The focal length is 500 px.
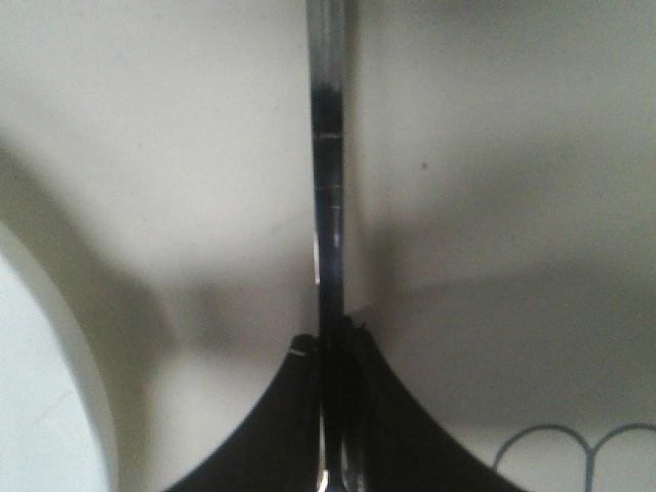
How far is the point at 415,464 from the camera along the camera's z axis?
66 millimetres

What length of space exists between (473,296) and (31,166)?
0.367 ft

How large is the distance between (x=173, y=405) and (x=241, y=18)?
9.8cm

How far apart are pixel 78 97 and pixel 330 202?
64mm

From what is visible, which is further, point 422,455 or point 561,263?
point 561,263

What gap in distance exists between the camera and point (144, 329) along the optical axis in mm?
130

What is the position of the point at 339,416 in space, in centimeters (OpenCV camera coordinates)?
(0.4, 4.5, 12.6)

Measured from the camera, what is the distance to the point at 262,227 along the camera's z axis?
0.123 metres

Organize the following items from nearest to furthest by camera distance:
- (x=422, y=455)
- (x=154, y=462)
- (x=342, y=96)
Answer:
(x=422, y=455) → (x=342, y=96) → (x=154, y=462)

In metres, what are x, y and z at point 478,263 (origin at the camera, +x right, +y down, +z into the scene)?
(0.037, 0.007, 0.121)

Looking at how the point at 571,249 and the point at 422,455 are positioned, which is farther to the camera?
the point at 571,249

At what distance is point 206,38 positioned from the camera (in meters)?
0.115

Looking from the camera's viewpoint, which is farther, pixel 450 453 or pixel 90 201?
pixel 90 201

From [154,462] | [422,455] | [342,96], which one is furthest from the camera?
[154,462]

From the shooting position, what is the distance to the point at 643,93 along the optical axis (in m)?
0.111

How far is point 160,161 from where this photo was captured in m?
0.122

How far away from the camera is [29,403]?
134mm

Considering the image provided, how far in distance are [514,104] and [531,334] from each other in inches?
2.16

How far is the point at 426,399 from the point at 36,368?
101 millimetres

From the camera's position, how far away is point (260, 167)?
0.394ft

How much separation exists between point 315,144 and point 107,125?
0.164ft

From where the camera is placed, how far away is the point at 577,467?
0.423 ft

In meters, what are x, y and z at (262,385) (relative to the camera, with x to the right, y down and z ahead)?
(-0.016, 0.039, 0.131)
